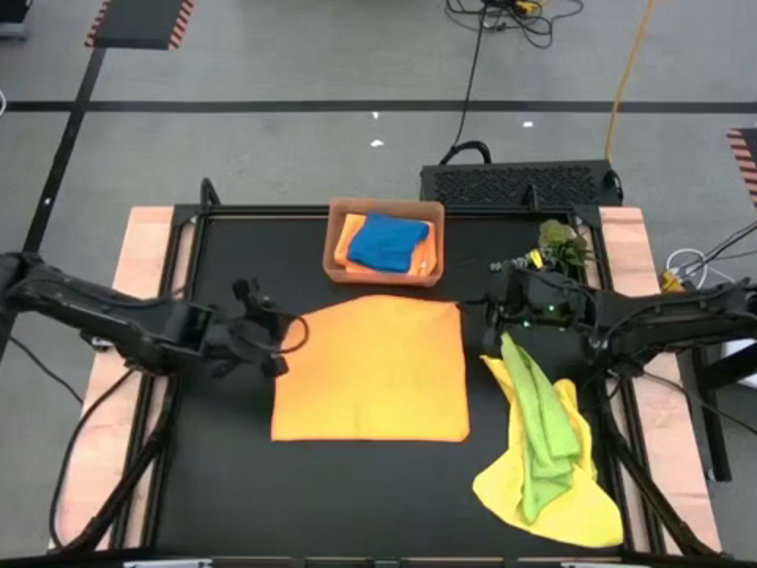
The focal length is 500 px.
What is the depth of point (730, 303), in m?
0.700
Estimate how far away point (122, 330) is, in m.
0.873
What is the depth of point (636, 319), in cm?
78.7
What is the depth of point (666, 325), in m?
0.855
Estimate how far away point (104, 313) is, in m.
0.709
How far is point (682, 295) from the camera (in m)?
0.750
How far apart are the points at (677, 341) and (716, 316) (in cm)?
11.4
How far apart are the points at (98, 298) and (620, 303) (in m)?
0.790
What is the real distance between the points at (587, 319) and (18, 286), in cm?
87.3
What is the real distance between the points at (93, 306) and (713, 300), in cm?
88.1
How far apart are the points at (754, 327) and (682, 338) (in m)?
0.125
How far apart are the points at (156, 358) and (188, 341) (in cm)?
21.6
